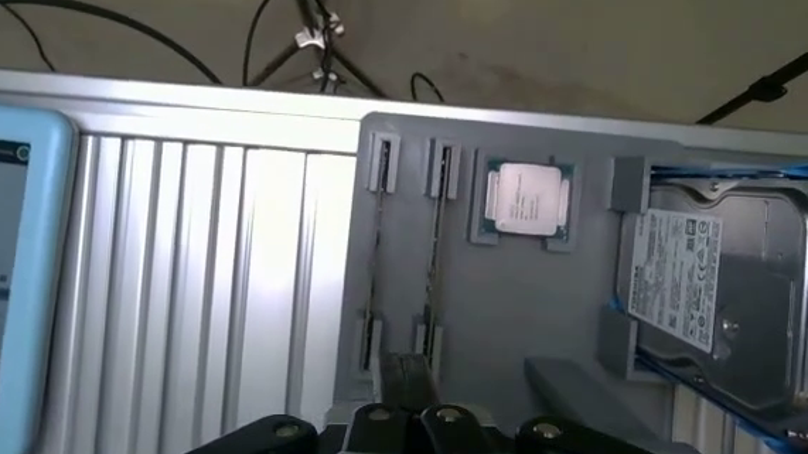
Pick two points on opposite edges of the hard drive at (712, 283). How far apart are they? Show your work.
True size: about 10.0 cm
Opposite edges: (712, 180), (712, 399)
Size in pixels = 399 - 180 = 219 px
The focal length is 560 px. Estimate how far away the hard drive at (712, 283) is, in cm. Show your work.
Distance = focal length * true size / size in pixels = 560 * 10.0 / 219 = 25.6 cm
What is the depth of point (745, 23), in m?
1.23
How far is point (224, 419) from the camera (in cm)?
35.0
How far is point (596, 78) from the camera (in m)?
1.22
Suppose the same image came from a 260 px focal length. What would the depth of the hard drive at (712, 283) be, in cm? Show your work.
Distance = focal length * true size / size in pixels = 260 * 10.0 / 219 = 11.9 cm
